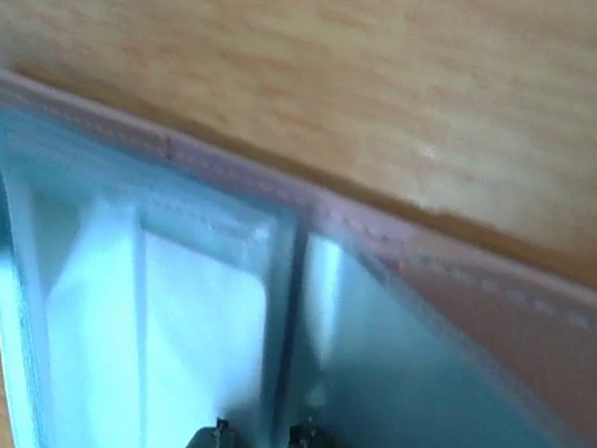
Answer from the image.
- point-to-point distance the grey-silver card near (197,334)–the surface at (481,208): 4.7 cm
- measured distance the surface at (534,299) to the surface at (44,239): 8.6 cm
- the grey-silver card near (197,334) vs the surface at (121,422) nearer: the grey-silver card near (197,334)
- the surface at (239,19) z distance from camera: 8.2 cm
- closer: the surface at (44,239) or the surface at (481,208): the surface at (481,208)
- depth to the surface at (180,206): 8.6 cm
